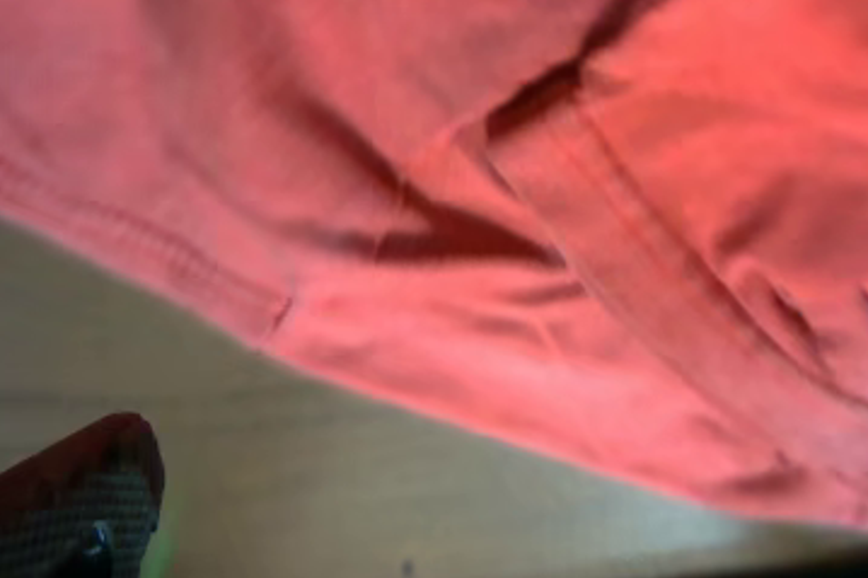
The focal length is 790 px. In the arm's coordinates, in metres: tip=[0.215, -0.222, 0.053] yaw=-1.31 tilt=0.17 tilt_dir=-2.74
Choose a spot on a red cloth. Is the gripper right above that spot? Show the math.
Red cloth: at (455, 39)
Where the gripper would land: (520, 164)
Offset right in the picture ≈ -0.011 m
Offset up in the picture ≈ 0.024 m
Picture right, in the arm's axes = (cos(yaw), sin(yaw)) = (cos(-1.31), sin(-1.31)) = (0.258, -0.966)
Picture up, in the arm's axes = (-sin(yaw), cos(yaw)) = (0.966, 0.258)
Move = offset right × picture right + offset up × picture up = -0.011 × (0.258, -0.966) + 0.024 × (0.966, 0.258) = (0.020, 0.017) m
Goal = tip + move = (0.215, -0.222) + (0.020, 0.017) = (0.235, -0.205) m
Length of the move = √(0.020² + 0.017²) = 0.026 m
Lined up (within 0.02 m)? 0.026 ≥ 0.02, so no
